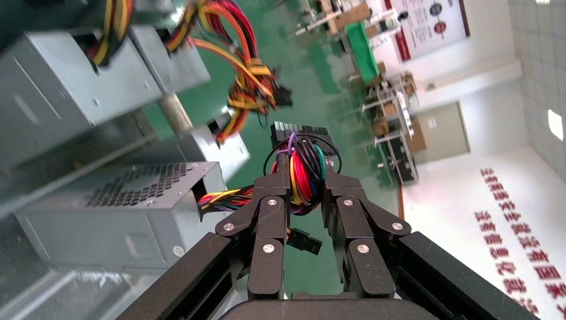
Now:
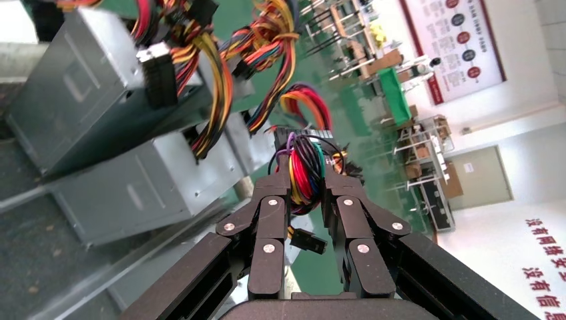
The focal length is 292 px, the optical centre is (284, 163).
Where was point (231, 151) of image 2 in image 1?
[144, 66]
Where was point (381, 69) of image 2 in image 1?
[349, 23]
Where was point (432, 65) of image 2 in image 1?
[399, 19]
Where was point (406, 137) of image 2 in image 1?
[374, 95]
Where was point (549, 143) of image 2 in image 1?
[504, 97]
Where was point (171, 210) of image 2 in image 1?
[70, 121]
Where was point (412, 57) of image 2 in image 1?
[381, 11]
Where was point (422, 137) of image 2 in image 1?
[390, 94]
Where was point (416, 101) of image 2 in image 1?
[384, 58]
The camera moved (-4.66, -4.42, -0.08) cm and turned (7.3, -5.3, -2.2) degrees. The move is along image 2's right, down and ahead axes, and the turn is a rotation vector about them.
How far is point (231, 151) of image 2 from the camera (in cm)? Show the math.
In image 1: (144, 66)
Lens distortion: small
Corrected for the turn = (144, 66) rotated by (-7.3, 5.3, 2.2) degrees = (183, 104)
Disparity in x = 183 - 231 = -48 px
Pixels from centre = 183 - 284 = -101 px
Depth = (focal length × move right - pixels from centre × move ahead) / disparity = (292 × (-4.66) - (-101) × (-0.08)) / (-48) = (-1360.72 - 8.08) / (-48) = -1368.8 / (-48) = 28.5 cm
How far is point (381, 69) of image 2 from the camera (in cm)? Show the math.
In image 1: (349, 23)
Lens distortion: small
Corrected for the turn = (349, 23) rotated by (-7.3, 5.3, 2.2) degrees = (379, 66)
Disparity in y = 66 - 69 = -3 px, too small to triangulate
Depth by eye ≈ 507.6 cm
